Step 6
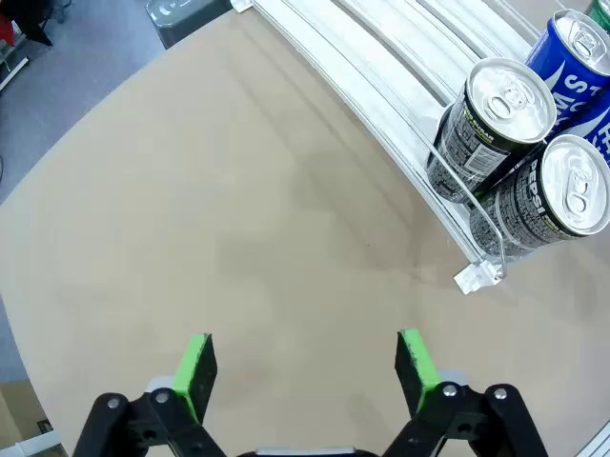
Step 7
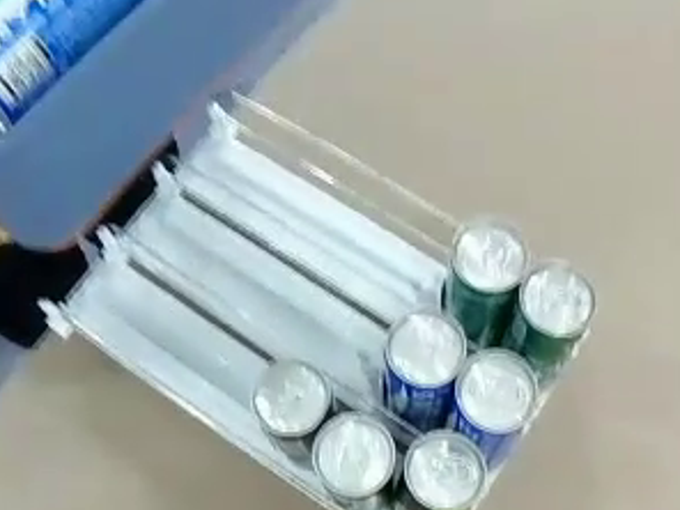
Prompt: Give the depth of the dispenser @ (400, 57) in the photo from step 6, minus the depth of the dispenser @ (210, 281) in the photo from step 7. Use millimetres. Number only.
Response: -406

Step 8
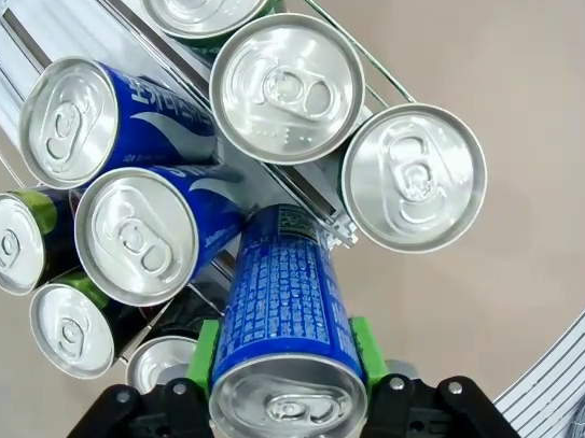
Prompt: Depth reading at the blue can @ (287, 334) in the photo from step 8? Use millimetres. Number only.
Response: 105

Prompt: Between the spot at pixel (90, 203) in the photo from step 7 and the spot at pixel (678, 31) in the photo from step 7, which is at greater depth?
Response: spot at pixel (678, 31) in the photo from step 7

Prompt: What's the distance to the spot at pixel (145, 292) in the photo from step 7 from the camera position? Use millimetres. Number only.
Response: 690

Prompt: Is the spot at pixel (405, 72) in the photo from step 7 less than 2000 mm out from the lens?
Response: Yes

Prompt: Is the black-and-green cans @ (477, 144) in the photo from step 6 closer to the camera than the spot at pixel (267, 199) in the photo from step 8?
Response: Yes

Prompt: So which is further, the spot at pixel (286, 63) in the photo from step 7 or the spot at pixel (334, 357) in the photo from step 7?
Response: spot at pixel (286, 63) in the photo from step 7

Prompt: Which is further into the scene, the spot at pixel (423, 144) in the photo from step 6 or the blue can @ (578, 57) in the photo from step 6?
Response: spot at pixel (423, 144) in the photo from step 6

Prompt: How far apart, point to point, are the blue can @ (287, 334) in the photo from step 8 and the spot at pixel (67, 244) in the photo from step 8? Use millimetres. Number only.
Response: 133

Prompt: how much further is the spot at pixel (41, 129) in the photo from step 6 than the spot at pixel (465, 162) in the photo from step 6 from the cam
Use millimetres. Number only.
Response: 1242

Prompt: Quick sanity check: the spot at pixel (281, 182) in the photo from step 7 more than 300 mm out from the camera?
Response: Yes

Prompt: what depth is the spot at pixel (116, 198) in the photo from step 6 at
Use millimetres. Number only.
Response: 297

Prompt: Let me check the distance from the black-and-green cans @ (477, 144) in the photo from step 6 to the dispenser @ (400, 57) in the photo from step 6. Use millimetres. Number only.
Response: 173

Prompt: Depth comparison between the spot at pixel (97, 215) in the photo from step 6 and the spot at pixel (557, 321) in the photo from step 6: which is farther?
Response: spot at pixel (97, 215) in the photo from step 6

